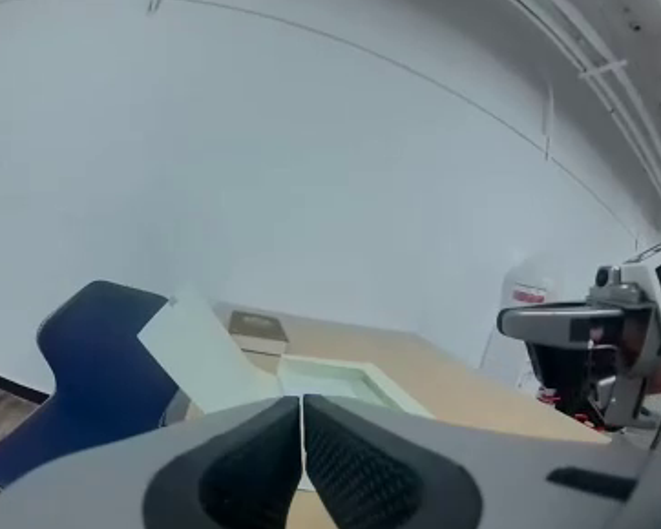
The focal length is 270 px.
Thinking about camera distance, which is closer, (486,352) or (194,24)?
(194,24)

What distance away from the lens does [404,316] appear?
1.421 meters

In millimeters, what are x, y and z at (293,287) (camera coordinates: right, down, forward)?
(-165, 103, 1215)

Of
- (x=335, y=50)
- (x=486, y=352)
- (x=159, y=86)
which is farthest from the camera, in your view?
(x=486, y=352)

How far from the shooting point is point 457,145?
4.693ft

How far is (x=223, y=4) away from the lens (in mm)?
955

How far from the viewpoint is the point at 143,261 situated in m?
0.991

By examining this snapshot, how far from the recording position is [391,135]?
129.4cm

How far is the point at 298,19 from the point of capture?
108.0 centimetres

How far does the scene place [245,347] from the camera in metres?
0.677

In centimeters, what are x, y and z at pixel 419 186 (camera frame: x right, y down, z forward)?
(45.8, -39.3, 136.9)

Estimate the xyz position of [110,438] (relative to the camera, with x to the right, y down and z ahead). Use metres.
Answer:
(-0.605, 0.508, 0.560)

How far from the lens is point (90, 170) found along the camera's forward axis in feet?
2.842

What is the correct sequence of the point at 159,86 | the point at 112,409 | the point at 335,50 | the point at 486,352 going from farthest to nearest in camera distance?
1. the point at 486,352
2. the point at 335,50
3. the point at 159,86
4. the point at 112,409

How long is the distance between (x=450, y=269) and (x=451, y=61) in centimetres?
124.1

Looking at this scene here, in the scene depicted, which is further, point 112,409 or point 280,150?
point 280,150

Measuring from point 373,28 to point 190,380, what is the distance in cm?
173.1

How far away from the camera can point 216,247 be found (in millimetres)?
1088

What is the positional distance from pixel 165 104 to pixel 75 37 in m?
0.649

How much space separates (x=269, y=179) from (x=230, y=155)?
19.4cm

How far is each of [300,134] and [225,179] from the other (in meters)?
0.392

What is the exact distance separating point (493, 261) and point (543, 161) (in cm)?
91.2

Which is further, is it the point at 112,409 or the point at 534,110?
the point at 534,110
